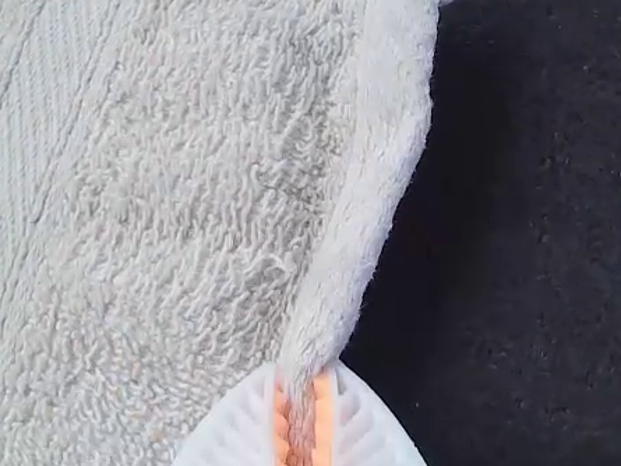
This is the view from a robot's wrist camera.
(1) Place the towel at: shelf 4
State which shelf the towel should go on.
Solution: Shelf 4.
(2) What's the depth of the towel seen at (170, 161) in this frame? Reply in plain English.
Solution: It's 12.7cm away.
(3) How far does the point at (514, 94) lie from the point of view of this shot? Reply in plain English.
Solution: 12.8cm, roughly.
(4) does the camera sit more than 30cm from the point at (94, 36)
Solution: Nope
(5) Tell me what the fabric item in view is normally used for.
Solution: Drying things off.
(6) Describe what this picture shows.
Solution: A white and orange gripper holds the hemmed edge of an off-white terry towel lying on a dark surface.
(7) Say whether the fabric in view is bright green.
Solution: No, it's off-white.
